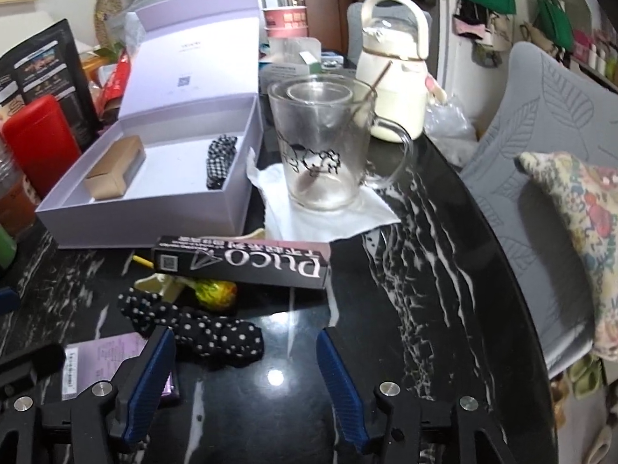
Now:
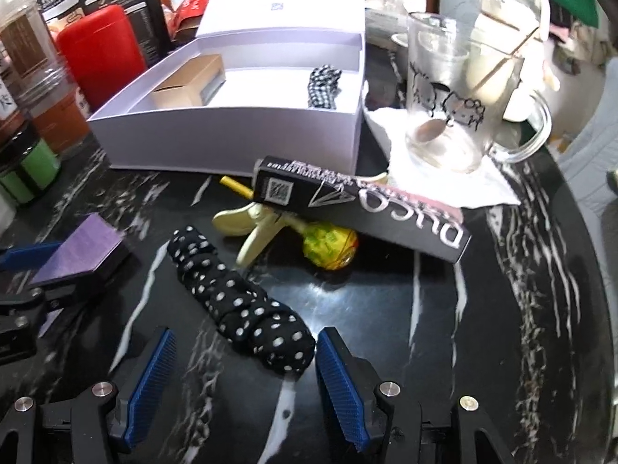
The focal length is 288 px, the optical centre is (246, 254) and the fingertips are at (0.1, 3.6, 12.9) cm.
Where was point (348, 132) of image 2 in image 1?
[223, 205]
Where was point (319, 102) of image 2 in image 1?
[213, 174]
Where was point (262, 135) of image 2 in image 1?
[167, 214]
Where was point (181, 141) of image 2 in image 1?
[108, 225]
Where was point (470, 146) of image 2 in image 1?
[341, 185]
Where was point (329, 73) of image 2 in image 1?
[224, 143]
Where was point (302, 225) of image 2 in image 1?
[193, 282]
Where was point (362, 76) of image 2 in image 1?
[249, 143]
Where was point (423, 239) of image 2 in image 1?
[287, 277]
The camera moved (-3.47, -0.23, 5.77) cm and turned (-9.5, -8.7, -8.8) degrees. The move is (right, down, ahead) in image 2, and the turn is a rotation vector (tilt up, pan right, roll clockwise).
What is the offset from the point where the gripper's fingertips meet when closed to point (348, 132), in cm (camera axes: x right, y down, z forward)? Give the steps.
Match in image 1: (223, 205)
Lens distortion: too large to triangulate
Estimated depth: about 14.6 cm
Right of the camera: about 5.8 cm
Down from the camera: about -7.0 cm
Offset = (right, down, depth) - fingertips = (5.8, -7.0, 14.6) - (0.1, 3.6, 12.9) = (5.7, -10.6, 1.7) cm
Between the fingers? no
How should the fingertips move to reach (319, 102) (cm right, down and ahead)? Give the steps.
Match in image 1: (213, 174)
Lens distortion: too large to triangulate
Estimated depth: about 20.5 cm
Right of the camera: about 6.0 cm
Down from the camera: about -12.4 cm
Offset = (right, down, depth) - fingertips = (6.0, -12.4, 20.5) - (0.1, 3.6, 12.9) = (5.9, -16.0, 7.6) cm
Between the fingers? no
